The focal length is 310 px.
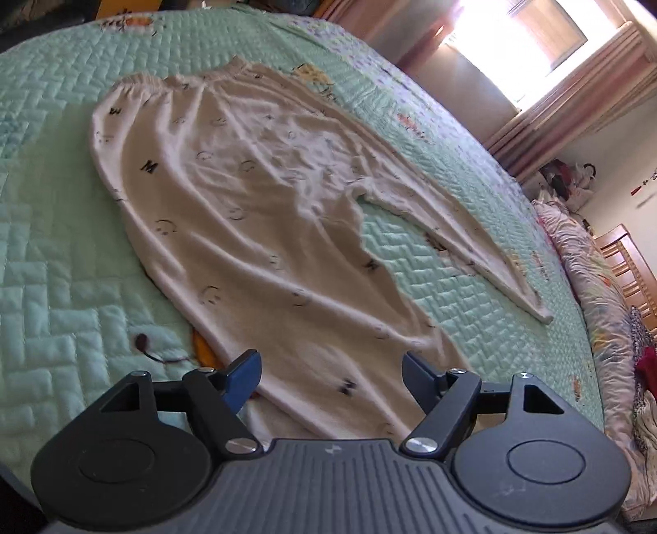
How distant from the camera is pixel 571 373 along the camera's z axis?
54.2 cm

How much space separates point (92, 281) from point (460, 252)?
1.352ft

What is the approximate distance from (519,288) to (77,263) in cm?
64.8

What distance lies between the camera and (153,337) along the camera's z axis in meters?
0.137

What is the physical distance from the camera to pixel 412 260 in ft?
1.043

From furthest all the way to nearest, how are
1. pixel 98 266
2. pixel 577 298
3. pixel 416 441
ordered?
pixel 577 298 → pixel 98 266 → pixel 416 441

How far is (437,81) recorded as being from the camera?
1.826 meters

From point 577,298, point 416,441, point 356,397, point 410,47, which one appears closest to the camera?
point 416,441

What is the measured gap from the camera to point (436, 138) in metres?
0.748

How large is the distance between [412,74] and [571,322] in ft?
6.438

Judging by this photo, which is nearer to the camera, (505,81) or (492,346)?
(492,346)

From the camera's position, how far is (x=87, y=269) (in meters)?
0.128

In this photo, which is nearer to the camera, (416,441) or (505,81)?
(416,441)

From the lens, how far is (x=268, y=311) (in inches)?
6.89

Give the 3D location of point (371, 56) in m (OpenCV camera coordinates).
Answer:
(0.162, -0.943, 1.015)

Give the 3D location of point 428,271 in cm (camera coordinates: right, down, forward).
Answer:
(10.7, -1.3, 33.0)

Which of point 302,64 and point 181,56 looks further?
point 302,64

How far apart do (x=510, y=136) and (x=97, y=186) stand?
2602 mm

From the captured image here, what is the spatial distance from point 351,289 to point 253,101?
0.238 meters

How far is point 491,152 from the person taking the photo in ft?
6.752

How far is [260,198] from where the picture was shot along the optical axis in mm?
223

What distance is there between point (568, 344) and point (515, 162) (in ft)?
6.563

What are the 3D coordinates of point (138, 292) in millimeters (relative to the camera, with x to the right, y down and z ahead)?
(-105, 5, 142)
